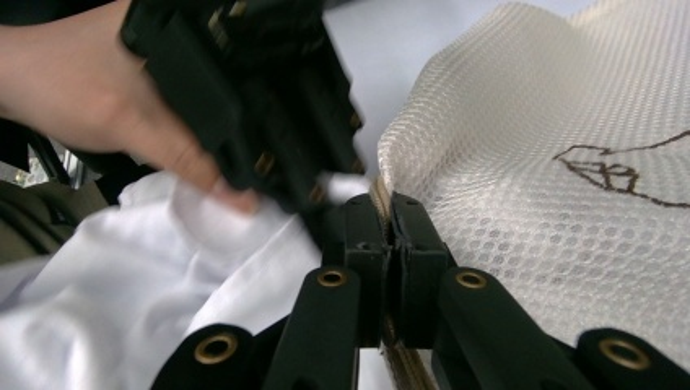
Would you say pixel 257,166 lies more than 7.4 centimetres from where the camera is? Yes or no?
yes
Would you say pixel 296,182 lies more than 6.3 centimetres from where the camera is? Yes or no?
yes
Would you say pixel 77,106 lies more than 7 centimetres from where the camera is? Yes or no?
yes
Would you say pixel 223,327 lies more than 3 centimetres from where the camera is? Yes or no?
yes
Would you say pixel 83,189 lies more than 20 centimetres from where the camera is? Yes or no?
yes
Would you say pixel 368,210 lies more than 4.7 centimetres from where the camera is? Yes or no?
yes
